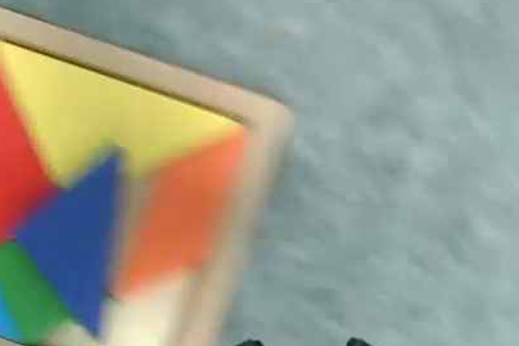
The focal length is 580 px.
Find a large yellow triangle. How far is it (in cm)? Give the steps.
Position in the image: (76, 108)
Opposite edges: (84, 170), (114, 79)
Apparent span = √((114 − 84)² + (170 − 79)²) = 96 px
Physical span ≈ 3.6 cm
Depth = focal length × physical span / apparent span = 580 × 3.6 / 96 = 21.8 cm
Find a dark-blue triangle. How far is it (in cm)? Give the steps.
Position in the image: (66, 237)
Opposite edges: (16, 230), (113, 245)
Apparent span = √((113 − 16)² + (245 − 230)²) = 98 px
Physical span ≈ 3.4 cm
Depth = focal length × physical span / apparent span = 580 × 3.4 / 98 = 20.1 cm
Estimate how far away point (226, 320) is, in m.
0.208
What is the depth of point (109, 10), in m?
0.221
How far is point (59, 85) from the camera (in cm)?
21.2
